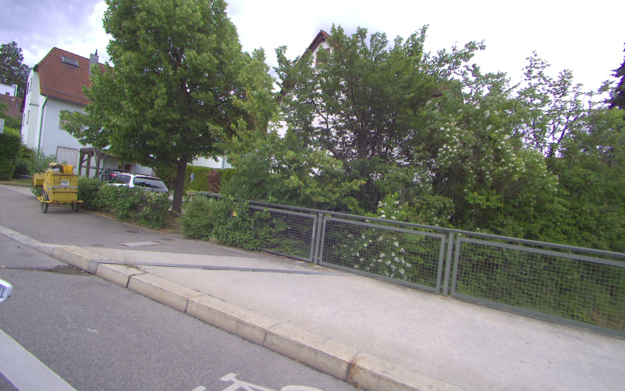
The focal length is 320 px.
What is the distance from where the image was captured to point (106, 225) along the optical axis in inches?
365

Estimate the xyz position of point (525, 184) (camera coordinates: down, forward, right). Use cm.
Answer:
(-49, 829, 546)

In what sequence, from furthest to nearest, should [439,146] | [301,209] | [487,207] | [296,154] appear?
[439,146] → [487,207] → [296,154] → [301,209]

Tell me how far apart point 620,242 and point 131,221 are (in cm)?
1537

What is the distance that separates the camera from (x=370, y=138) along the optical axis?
10075mm

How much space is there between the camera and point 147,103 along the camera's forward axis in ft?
28.3

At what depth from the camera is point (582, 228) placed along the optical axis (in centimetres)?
900

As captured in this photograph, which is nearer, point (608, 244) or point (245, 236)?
point (245, 236)

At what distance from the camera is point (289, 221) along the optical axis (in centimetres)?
750

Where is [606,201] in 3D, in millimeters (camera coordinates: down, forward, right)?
(-85, 8790, 8019)

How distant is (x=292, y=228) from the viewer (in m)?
7.54

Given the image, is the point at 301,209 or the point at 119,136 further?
the point at 119,136

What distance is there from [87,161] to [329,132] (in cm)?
2594

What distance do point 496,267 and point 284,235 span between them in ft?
20.4

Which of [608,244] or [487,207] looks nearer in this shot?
[487,207]

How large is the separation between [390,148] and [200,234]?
5568mm

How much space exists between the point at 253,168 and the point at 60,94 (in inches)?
1002

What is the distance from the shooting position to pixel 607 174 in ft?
34.0

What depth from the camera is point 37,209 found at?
1052cm

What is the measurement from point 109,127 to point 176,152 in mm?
1852

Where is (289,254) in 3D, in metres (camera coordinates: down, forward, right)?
(1.03, 6.84, -0.52)

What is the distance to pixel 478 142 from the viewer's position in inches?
302

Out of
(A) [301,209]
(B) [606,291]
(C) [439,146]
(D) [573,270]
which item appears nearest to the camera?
(A) [301,209]
